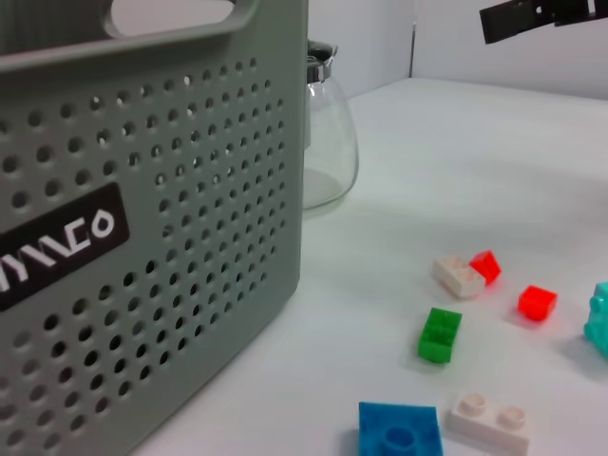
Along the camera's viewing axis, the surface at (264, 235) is 11 in out.
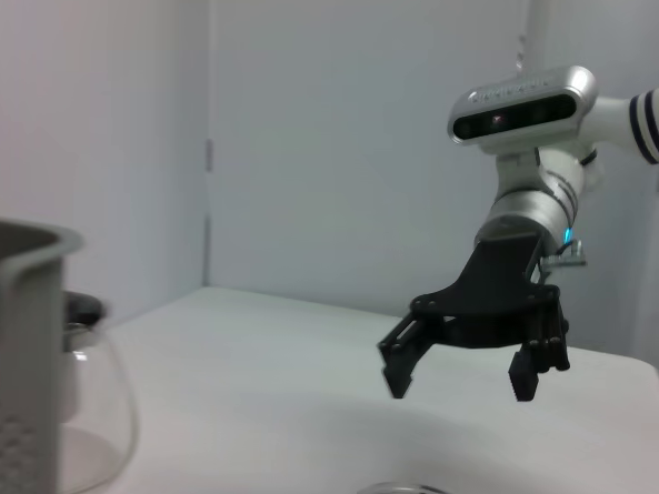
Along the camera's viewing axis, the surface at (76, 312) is 17 in out.
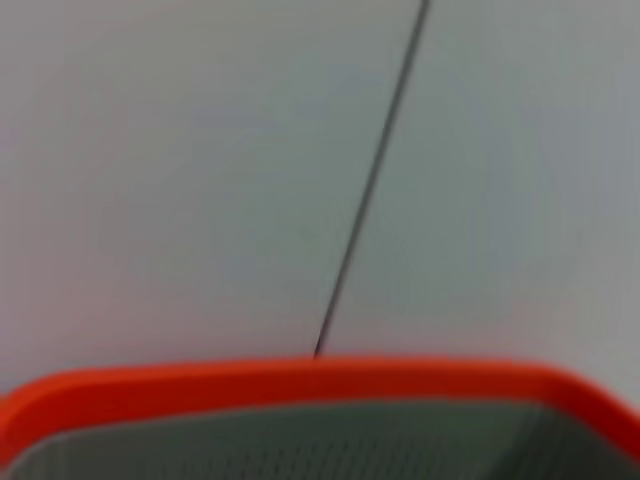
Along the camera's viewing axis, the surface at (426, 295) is 14 in out.
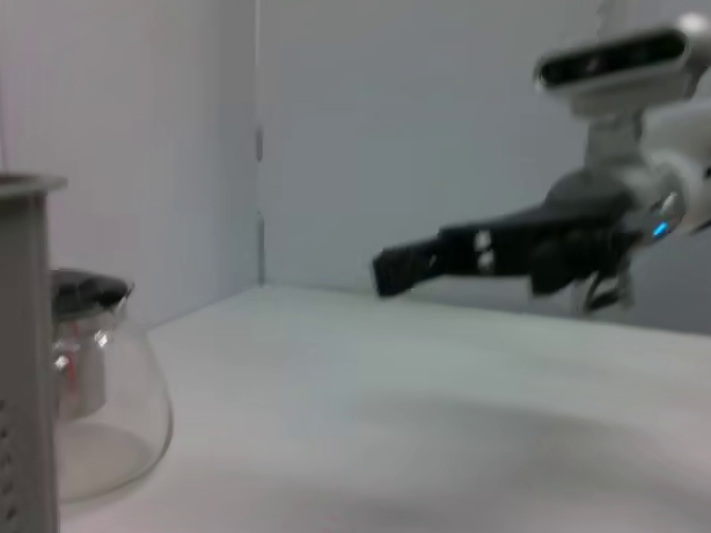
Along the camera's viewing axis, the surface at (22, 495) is 10 in out.
